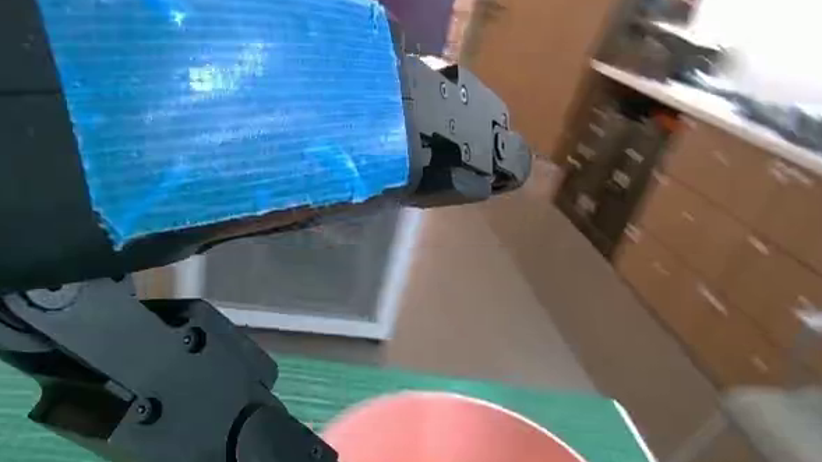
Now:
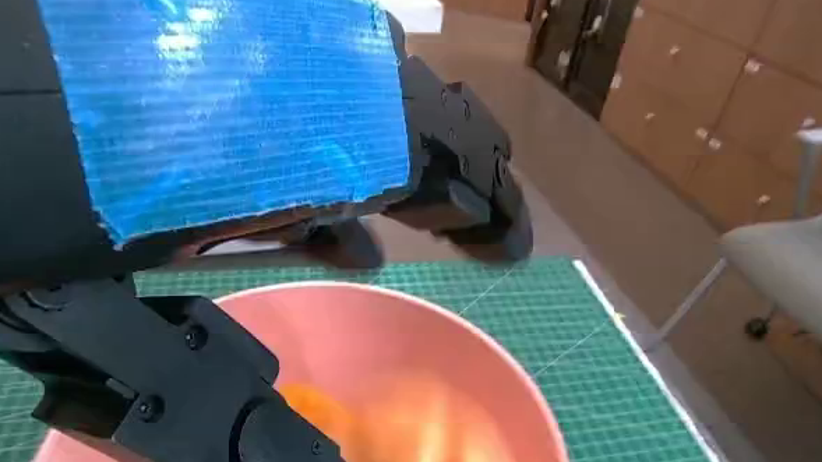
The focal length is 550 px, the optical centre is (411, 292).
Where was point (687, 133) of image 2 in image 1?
[696, 293]
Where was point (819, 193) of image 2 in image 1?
[814, 370]
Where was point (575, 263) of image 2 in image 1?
[617, 407]
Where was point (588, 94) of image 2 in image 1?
[605, 239]
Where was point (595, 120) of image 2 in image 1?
[610, 264]
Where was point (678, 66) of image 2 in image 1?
[692, 231]
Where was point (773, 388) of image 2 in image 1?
out of view
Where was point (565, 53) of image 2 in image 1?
[588, 198]
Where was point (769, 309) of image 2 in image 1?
out of view
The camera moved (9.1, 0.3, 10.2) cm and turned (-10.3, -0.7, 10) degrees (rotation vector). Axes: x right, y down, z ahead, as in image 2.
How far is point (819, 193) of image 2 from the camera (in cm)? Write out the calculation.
In image 1: (814, 370)
Lens distortion: small
With the camera's turn undone = (814, 370) rotated by (10.3, 0.7, -10) degrees = (824, 199)
Parallax in y = 199 - 193 = 6 px, too small to triangulate
Depth ≈ 150.0 cm
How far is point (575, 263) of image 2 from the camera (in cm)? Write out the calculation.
In image 1: (617, 407)
Lens distortion: small
With the camera's turn undone = (617, 407) rotated by (10.3, 0.7, -10) degrees = (630, 270)
Parallax in x = 630 - 575 = 55 px
Pixels from centre = 630 - 411 = 219 px
Depth = (focal length × move right - pixels from centre × move ahead) / parallax = (550 × 9.1 - 219 × 10.2) / 55 = (5005 - 2233.8) / 55 = 2771.2 / 55 = 50.4 cm
